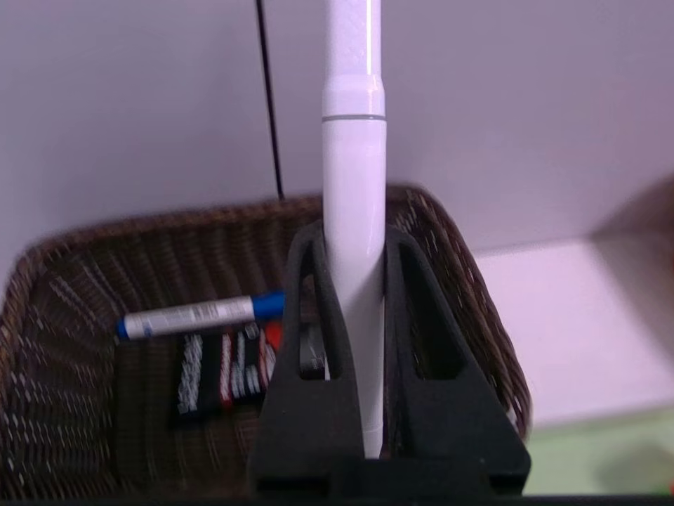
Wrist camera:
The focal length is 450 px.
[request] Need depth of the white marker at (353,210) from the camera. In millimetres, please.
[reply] 110 mm
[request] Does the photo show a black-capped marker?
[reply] no
